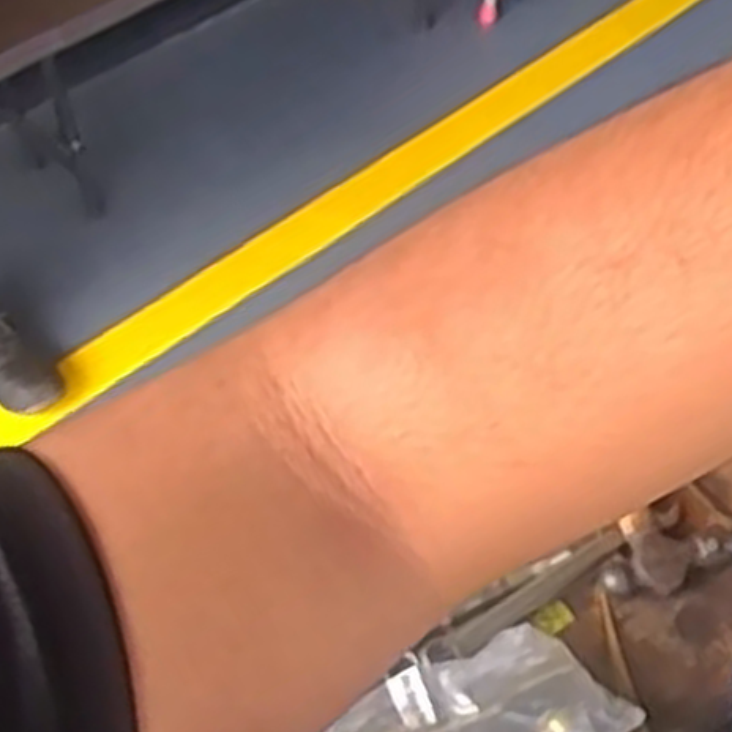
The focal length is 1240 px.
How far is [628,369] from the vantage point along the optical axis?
0.872ft

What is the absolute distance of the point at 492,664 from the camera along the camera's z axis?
2.547 ft

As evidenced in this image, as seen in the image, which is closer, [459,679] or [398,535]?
[398,535]

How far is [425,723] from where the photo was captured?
0.754 metres

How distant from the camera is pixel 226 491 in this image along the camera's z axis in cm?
27.8

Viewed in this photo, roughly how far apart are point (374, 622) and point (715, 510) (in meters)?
0.641

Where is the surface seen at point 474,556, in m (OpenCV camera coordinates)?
(0.026, 0.046, 0.299)

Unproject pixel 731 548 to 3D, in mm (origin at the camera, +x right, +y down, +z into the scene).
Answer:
(253, 126, 836)

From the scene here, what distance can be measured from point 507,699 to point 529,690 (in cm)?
1.7

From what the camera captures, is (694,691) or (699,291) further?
(694,691)

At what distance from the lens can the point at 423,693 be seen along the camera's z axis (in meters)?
0.766

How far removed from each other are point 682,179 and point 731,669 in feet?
2.039

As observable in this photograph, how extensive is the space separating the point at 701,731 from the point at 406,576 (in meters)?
0.565

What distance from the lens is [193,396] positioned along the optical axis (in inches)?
11.58

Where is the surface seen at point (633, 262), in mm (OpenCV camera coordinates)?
(57, -22, 260)

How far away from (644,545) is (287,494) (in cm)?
62.0

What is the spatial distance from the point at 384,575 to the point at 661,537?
1.971 feet

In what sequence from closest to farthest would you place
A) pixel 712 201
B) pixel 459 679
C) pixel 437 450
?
pixel 712 201 → pixel 437 450 → pixel 459 679

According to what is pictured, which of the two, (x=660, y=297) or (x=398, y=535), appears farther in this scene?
(x=398, y=535)

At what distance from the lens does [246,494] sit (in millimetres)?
279

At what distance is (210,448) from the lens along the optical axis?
28.2cm

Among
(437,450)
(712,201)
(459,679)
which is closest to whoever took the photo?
(712,201)

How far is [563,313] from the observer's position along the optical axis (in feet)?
0.873
